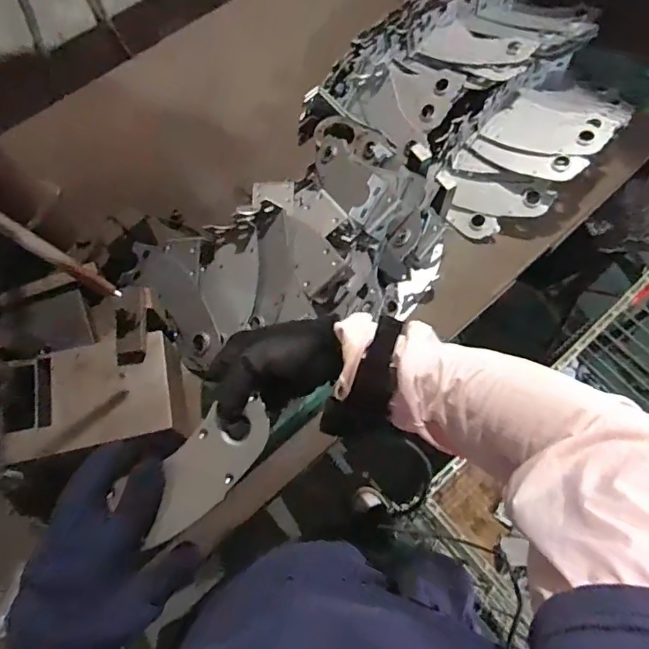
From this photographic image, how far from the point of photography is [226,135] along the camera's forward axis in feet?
3.203

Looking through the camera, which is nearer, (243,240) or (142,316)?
(142,316)

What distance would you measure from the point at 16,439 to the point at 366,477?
950 mm

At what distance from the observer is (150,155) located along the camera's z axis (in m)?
0.957

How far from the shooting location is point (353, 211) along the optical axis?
65.3 centimetres

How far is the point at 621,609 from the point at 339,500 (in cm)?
121.1

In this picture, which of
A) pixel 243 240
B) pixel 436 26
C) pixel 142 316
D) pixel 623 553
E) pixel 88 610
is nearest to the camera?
pixel 623 553

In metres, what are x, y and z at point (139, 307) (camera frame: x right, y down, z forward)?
(-0.210, -0.020, 0.570)

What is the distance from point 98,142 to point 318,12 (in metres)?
0.475

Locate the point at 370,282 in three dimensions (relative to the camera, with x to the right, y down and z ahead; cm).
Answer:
(6.4, -5.9, 69.6)

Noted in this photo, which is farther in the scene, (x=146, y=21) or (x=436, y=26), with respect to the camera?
(x=146, y=21)

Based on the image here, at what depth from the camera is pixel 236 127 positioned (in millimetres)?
978

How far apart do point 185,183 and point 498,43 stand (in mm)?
598

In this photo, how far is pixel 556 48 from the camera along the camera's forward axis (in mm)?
780

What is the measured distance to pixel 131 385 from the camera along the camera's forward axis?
1.832 feet

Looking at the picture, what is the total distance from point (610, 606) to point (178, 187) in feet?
3.098

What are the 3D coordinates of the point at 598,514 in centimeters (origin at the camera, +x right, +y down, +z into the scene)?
(14.1, 9.7, 25.7)

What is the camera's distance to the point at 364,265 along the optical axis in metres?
0.690

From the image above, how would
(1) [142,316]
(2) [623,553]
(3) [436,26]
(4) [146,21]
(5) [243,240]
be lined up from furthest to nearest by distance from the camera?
(4) [146,21]
(3) [436,26]
(5) [243,240]
(1) [142,316]
(2) [623,553]

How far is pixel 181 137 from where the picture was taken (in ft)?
3.155

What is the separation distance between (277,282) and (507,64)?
0.492 metres

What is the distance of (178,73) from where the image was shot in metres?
0.940

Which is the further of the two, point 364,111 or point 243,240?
point 364,111
